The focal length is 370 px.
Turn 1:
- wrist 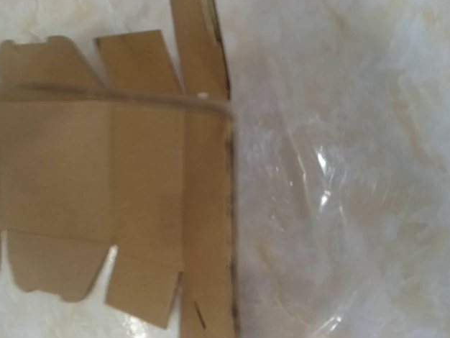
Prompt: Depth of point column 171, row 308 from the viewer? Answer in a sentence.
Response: From where the picture was taken, point column 171, row 308 is about 23.4 cm away.

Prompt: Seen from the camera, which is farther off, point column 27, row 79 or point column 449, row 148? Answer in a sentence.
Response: Of point column 27, row 79 and point column 449, row 148, the camera is farther from point column 27, row 79.

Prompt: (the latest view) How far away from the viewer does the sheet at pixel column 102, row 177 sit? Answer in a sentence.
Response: The distance from the camera to the sheet at pixel column 102, row 177 is 24.9 cm.

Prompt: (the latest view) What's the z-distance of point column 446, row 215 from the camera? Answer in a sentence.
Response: The z-distance from the camera to point column 446, row 215 is 22.6 cm.

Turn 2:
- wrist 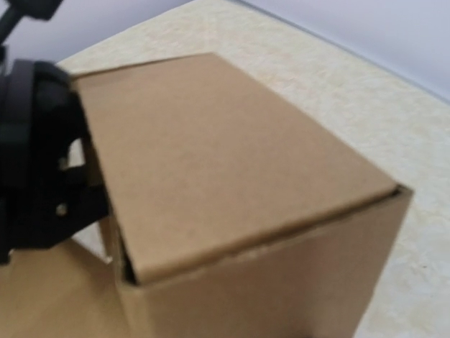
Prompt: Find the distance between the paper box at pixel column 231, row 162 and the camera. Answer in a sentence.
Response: The distance between the lens and the paper box at pixel column 231, row 162 is 7.7 cm.

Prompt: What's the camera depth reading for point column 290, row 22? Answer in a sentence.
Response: From where the picture was taken, point column 290, row 22 is about 68.0 cm away.

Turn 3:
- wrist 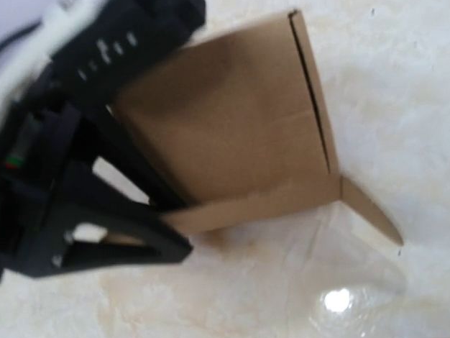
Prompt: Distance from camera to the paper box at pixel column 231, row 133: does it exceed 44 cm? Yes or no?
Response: No.

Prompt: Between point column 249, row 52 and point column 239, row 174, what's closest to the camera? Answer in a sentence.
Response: The nearer to the camera, of point column 249, row 52 and point column 239, row 174, is point column 249, row 52.

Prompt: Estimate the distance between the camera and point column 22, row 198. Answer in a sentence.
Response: Point column 22, row 198 lies at roughly 12.1 cm from the camera.

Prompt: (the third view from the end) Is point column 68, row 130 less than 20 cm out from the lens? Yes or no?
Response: No.

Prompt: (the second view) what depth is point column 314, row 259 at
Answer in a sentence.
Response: Relative to the camera, point column 314, row 259 sits at a depth of 6.9 cm.

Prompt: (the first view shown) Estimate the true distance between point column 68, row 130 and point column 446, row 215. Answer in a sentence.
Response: The 3D distance between point column 68, row 130 and point column 446, row 215 comes to 27.3 cm.

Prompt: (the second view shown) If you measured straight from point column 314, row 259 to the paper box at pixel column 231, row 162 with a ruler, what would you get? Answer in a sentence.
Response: From point column 314, row 259 to the paper box at pixel column 231, row 162 it is 2.6 cm.

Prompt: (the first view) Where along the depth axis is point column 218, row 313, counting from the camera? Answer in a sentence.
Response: Seen from the camera, point column 218, row 313 lies at a depth of 22.7 cm.

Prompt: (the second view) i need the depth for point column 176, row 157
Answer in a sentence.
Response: Relative to the camera, point column 176, row 157 sits at a depth of 7.8 cm.

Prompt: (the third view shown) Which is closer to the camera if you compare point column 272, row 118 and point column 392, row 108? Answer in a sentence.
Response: Of point column 272, row 118 and point column 392, row 108, the shallower in depth is point column 272, row 118.

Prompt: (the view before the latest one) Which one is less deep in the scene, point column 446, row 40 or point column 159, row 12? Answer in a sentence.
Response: Between point column 446, row 40 and point column 159, row 12, the lens is nearest to point column 446, row 40.

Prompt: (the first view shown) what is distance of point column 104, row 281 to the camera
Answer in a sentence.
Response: Relative to the camera, point column 104, row 281 sits at a depth of 24.6 cm.

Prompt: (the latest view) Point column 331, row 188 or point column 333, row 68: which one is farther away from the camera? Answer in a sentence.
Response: Given point column 331, row 188 and point column 333, row 68, the farther one from the lens is point column 333, row 68.

